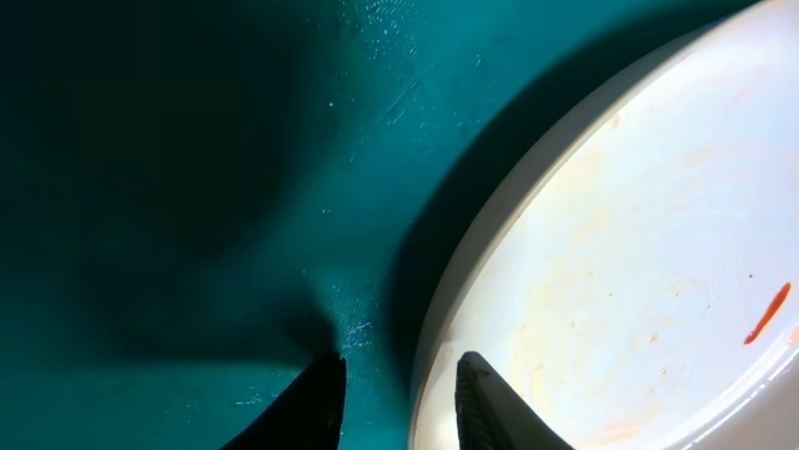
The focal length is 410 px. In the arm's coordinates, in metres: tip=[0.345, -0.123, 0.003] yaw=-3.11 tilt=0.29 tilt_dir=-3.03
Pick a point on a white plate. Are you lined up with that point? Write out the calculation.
White plate: pixel (606, 298)
Spot straight below the gripper: (389, 347)
Error right in the picture: about 0.063 m
Error up in the picture: about 0.004 m
Picture right, in the arm's axes = (cos(yaw), sin(yaw)) = (cos(-3.11), sin(-3.11)) = (-1.000, -0.032)
Picture up, in the arm's axes = (-sin(yaw), cos(yaw)) = (0.032, -1.000)
Move = error right * picture right + error up * picture up = 0.063 * (-1.000, -0.032) + 0.004 * (0.032, -1.000) = (-0.063, -0.006) m
Goal = tip + move = (0.345, -0.123) + (-0.063, -0.006) = (0.282, -0.129) m
Length of the move = sqrt((-0.063)^2 + (-0.006)^2) = 0.063 m
Lined up (within 0.02 m)? 0.063 >= 0.02, so no
